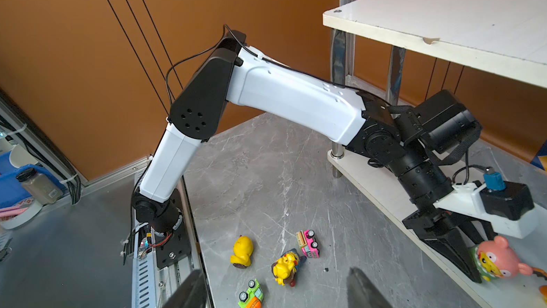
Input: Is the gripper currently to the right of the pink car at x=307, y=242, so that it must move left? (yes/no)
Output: no
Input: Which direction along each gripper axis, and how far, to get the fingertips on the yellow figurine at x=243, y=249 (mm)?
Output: left: 60 mm, down: 284 mm and forward: 259 mm
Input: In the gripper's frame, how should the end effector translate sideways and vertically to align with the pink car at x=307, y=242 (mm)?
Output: right: 65 mm and down: 266 mm
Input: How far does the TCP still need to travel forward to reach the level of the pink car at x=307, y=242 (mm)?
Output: 258 mm
